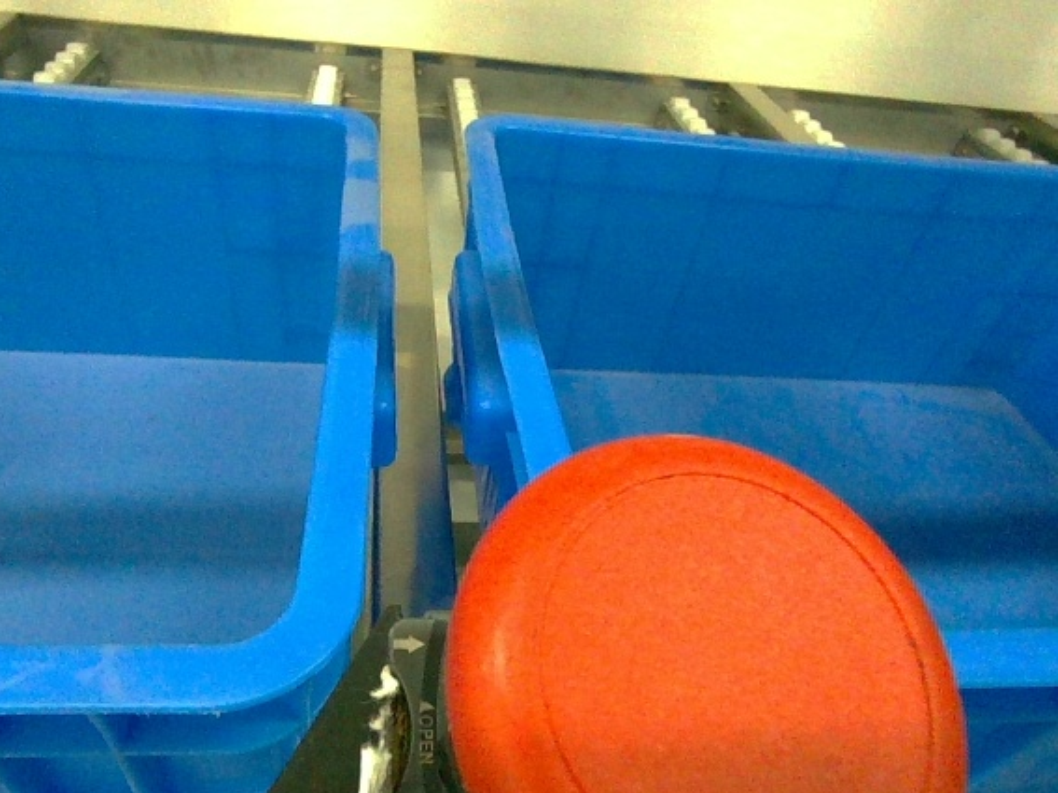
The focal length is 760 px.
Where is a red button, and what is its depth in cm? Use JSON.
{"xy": [704, 674], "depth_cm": 5.6}
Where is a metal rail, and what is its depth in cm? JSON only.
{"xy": [415, 374], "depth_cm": 45.8}
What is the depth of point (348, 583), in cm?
17.2
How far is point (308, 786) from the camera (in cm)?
6.7
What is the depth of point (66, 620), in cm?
34.5
